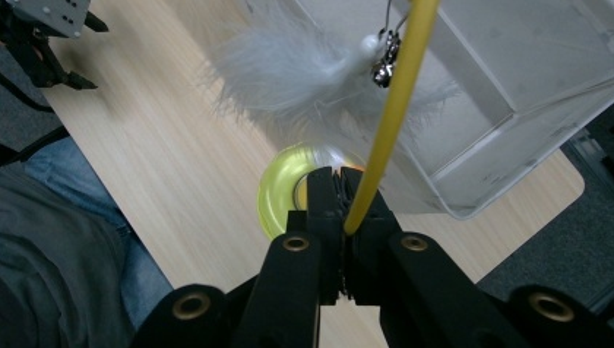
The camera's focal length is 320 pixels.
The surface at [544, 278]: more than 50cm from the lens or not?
yes

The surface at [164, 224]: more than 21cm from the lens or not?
yes

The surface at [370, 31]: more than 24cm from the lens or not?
yes

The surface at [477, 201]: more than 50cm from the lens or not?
no

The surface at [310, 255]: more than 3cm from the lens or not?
yes

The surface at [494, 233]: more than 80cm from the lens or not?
no

